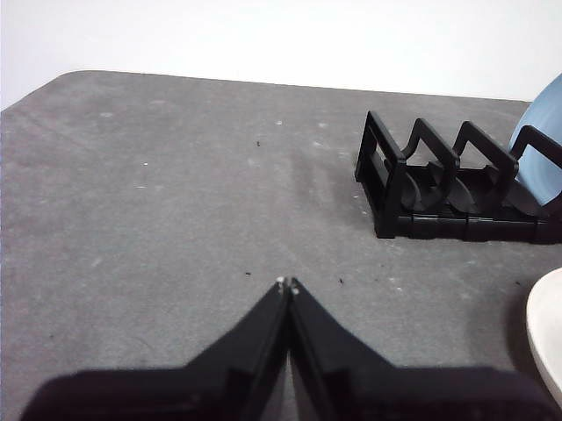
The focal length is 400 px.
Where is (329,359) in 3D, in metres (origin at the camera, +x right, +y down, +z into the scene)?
(0.009, 0.030, 0.081)

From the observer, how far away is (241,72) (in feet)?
2.434

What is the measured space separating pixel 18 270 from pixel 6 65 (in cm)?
58.8

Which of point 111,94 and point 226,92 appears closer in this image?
point 111,94

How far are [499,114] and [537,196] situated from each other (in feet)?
1.184

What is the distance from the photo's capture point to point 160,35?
0.699 meters

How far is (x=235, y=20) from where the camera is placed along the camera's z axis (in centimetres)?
69.4

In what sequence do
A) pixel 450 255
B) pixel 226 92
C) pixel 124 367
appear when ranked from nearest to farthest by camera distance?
pixel 124 367 → pixel 450 255 → pixel 226 92

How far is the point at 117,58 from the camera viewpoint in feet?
2.339

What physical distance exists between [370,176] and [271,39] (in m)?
0.414

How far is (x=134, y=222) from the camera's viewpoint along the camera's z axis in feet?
1.148

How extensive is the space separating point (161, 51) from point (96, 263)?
1.740 ft

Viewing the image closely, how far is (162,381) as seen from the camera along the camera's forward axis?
55 mm

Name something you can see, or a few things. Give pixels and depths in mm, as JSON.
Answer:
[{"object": "blue plate", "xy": [536, 174], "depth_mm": 423}]

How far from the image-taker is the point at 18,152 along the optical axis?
43.8 cm

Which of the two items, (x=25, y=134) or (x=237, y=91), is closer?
(x=25, y=134)

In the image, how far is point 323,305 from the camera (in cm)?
28.9

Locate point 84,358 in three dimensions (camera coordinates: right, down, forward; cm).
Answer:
(-11.9, 8.7, 23.5)
